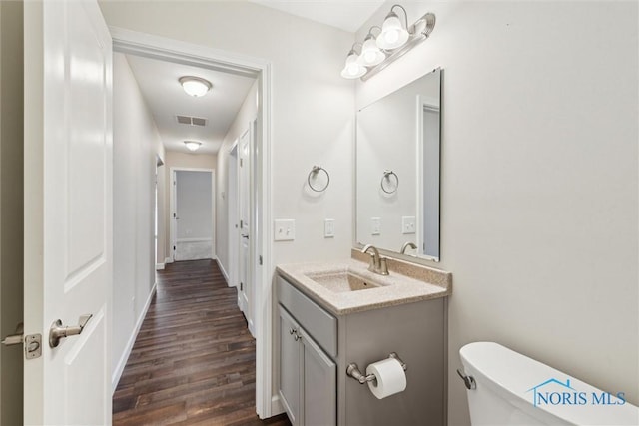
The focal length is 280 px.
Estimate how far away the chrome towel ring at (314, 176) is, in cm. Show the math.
Edges: (318, 165), (318, 192)
Real span ≈ 17.3 cm
Span in pixels = 192 - 165 = 27 px
Distance = focal length * real span / span in pixels = 280 * 17.3 / 27 = 179.4 cm
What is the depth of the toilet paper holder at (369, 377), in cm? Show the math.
Edges: (348, 375), (403, 361)
Real span ≈ 21.1 cm
Span in pixels = sqrt((403 - 348)^2 + (375 - 361)^2) = 57 px
Distance = focal length * real span / span in pixels = 280 * 21.1 / 57 = 103.6 cm
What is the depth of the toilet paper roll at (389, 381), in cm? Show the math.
Edges: (367, 385), (405, 372)
Real span ≈ 14.2 cm
Span in pixels = sqrt((405 - 367)^2 + (385 - 372)^2) = 40 px
Distance = focal length * real span / span in pixels = 280 * 14.2 / 40 = 99.4 cm
